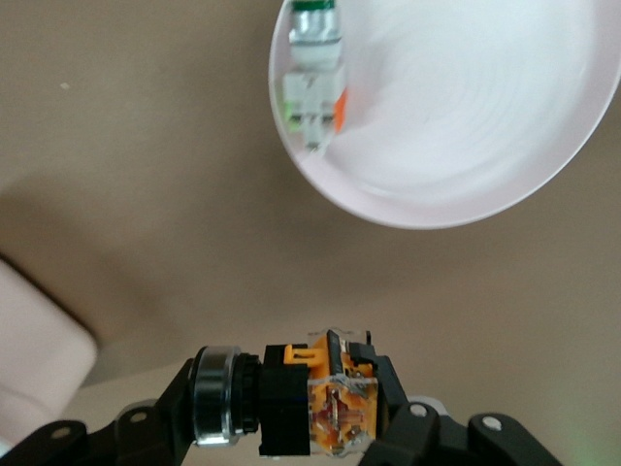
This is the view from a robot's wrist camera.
Any idea how far the surface at (277, 406) is from the orange switch at (315, 403)?
1.3 cm
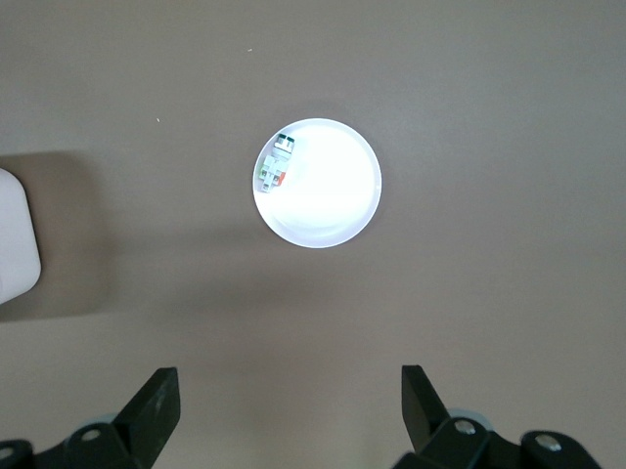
Any idea how far the pink plate at (327, 195) is from the box at (15, 234)?
45.1 cm
